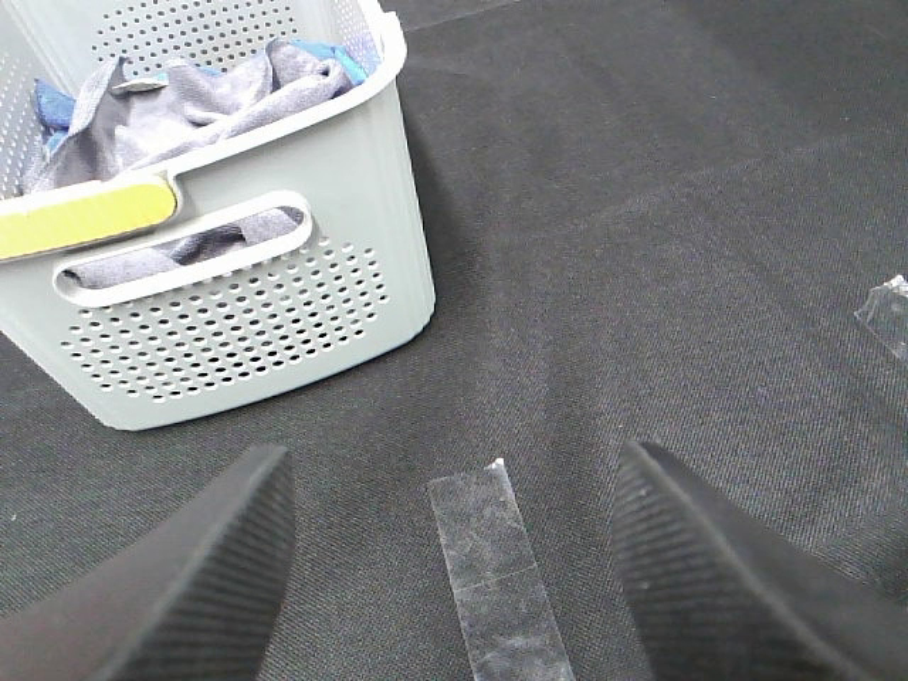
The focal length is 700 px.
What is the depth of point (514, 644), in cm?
33.2
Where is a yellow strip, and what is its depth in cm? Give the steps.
Location: (90, 212)
Opposite edges: (78, 184), (90, 239)
Size in pixels = sqrt((90 - 78)**2 + (239 - 184)**2) = 56 px
Real size ~ 2.4 cm
Depth = focal length * real size / size in pixels = 700 * 2.4 / 56 = 30.0 cm
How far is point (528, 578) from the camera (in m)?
0.351
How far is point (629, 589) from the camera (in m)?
0.113
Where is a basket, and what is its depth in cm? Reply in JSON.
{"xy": [241, 327], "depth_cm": 38.4}
